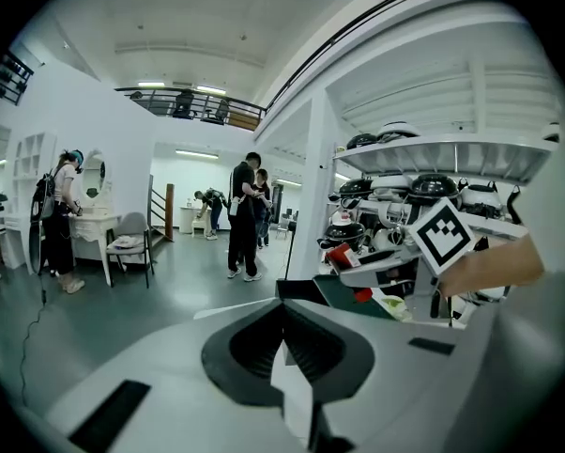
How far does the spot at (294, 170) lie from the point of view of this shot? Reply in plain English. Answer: That's 16.7 feet.
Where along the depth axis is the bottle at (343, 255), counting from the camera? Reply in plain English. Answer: Roughly 0.8 feet from the viewpoint.
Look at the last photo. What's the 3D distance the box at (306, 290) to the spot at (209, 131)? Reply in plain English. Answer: Somewhere around 13.0 feet.
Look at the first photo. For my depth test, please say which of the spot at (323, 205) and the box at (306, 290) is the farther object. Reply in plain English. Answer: The spot at (323, 205) lies farther out.
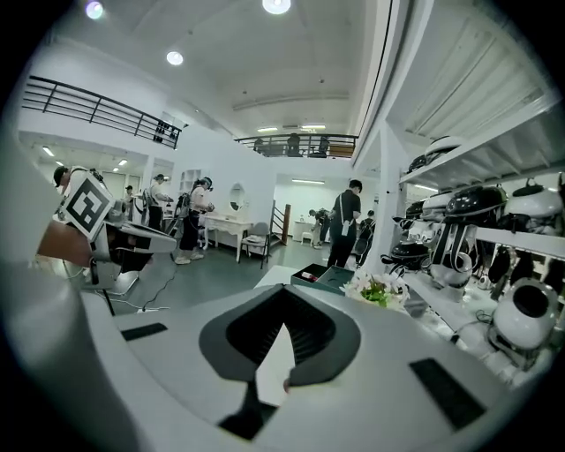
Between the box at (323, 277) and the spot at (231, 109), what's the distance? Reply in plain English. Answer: Estimated: 28.6 feet.
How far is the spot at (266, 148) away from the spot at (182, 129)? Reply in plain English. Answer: Around 11.1 feet, point to point.
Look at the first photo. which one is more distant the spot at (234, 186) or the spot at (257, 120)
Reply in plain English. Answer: The farther one is the spot at (257, 120).
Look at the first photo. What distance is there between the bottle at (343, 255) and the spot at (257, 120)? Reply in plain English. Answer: It's about 14.1 feet.
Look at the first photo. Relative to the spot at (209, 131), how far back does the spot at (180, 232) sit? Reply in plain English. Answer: The gap is 2.5 feet.
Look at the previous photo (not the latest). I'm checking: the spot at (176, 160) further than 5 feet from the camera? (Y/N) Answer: Y.
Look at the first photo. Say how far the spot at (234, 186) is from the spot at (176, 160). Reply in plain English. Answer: ~11.7 feet
